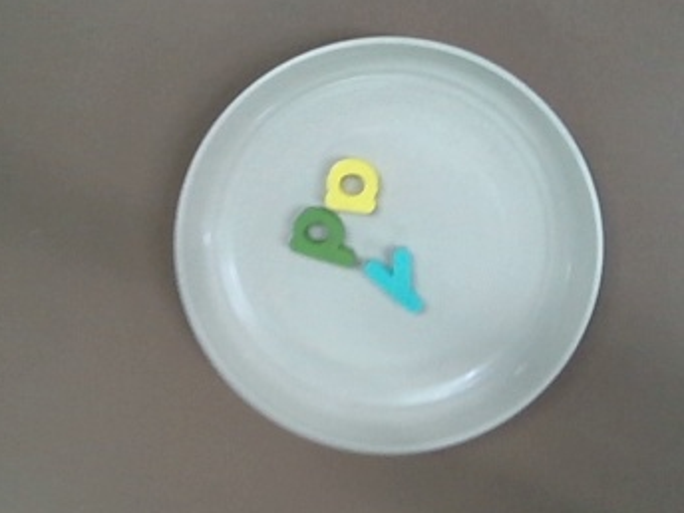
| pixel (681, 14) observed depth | 35 cm |
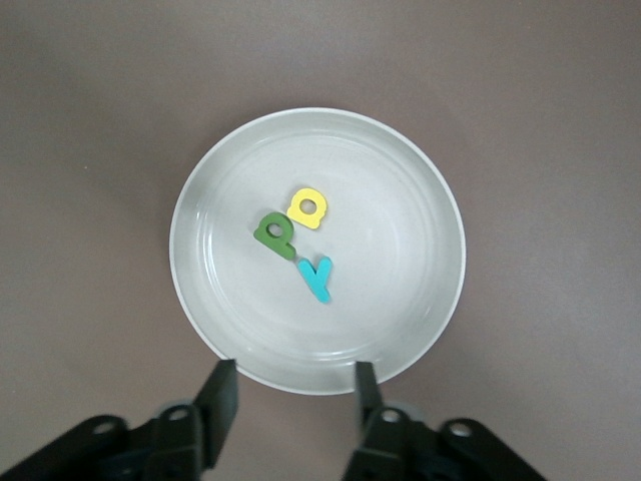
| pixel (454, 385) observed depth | 30 cm |
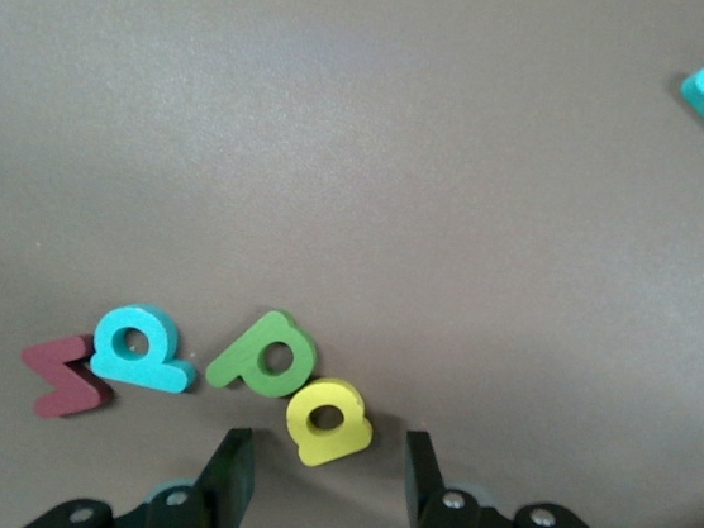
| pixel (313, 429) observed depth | 16 cm |
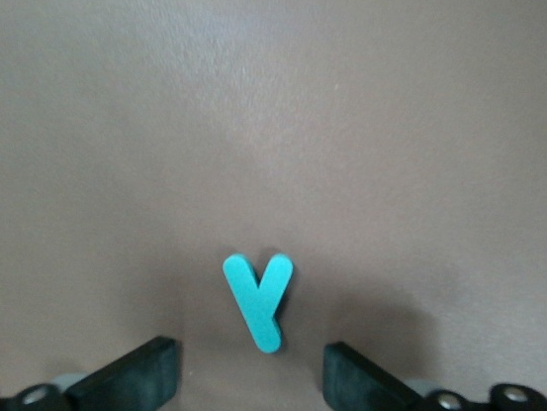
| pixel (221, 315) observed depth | 14 cm |
